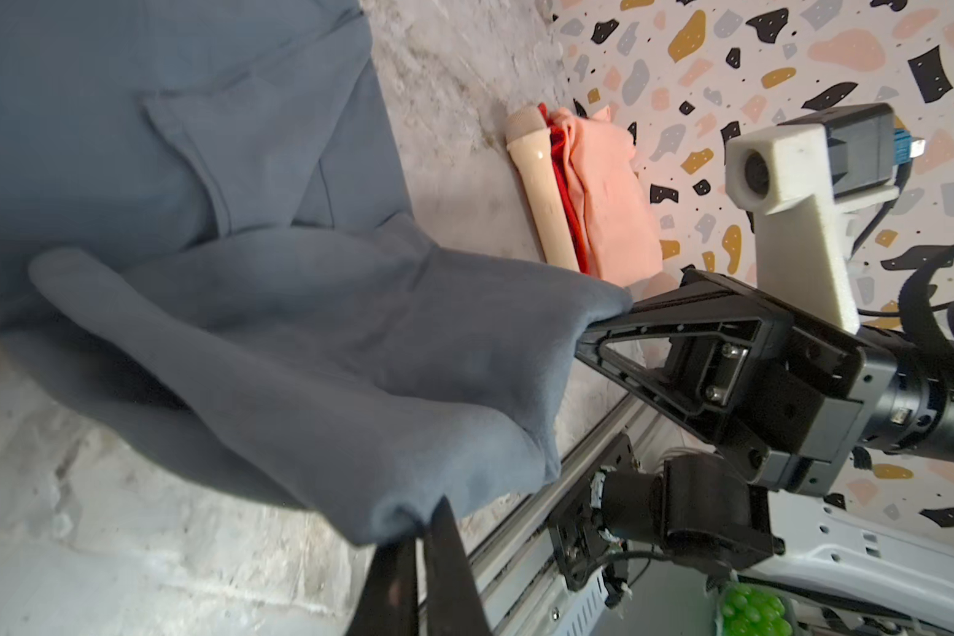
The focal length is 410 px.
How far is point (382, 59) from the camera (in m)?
0.362
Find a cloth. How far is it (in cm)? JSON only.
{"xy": [226, 296], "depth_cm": 21.1}
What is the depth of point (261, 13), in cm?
26.7
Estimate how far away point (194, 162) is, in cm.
21.4
